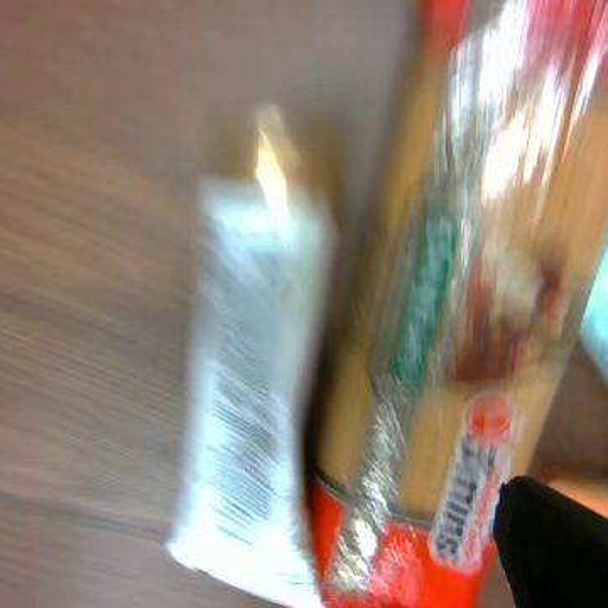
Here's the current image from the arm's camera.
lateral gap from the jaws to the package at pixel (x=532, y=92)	right: 8.9 centimeters
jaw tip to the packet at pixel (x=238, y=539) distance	16.5 centimeters
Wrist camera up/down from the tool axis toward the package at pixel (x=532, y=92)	up
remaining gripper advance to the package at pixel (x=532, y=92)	10.5 centimeters
